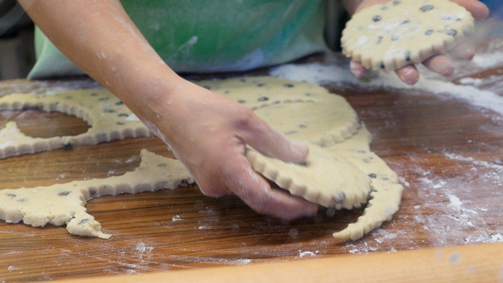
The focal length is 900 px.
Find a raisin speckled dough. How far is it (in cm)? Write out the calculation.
Pixel: (405, 32)
Opposite edges: (341, 46), (470, 16)
Apparent size = √((470 - 341)² + (46 - 16)²) = 132 px
True size ≈ 13.0 cm
Distance from the camera = focal length × true size / apparent size = 900 × 13.0 / 132 = 88.6 cm
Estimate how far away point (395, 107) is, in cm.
95.1
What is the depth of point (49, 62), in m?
1.037
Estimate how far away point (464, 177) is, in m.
0.816
